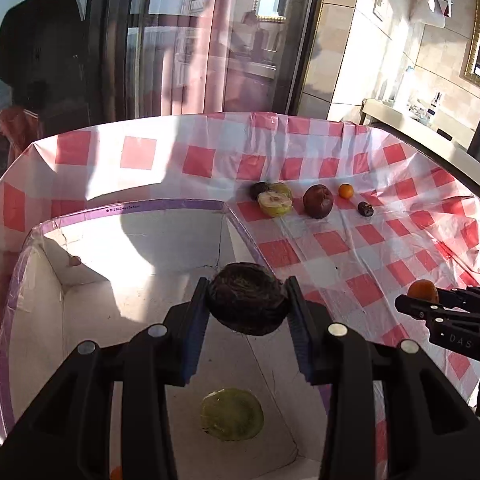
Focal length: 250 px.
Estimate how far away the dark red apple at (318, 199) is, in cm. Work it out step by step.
Actual span ≈ 6.8 cm
Opposite edges: (318, 184), (318, 218)
Span in the image = 218 − 184 = 34 px
Distance = focal length × actual span ÷ span in the image = 250 × 6.8 ÷ 34 = 50.0 cm
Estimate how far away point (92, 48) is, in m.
0.25
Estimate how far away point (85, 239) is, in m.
0.25
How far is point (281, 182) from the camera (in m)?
0.55
